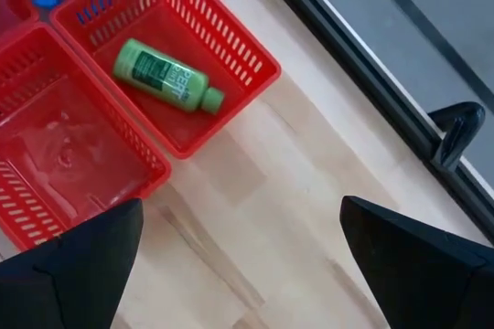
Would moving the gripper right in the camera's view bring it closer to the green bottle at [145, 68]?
No.

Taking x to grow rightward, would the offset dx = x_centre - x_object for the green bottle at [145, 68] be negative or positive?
Positive.

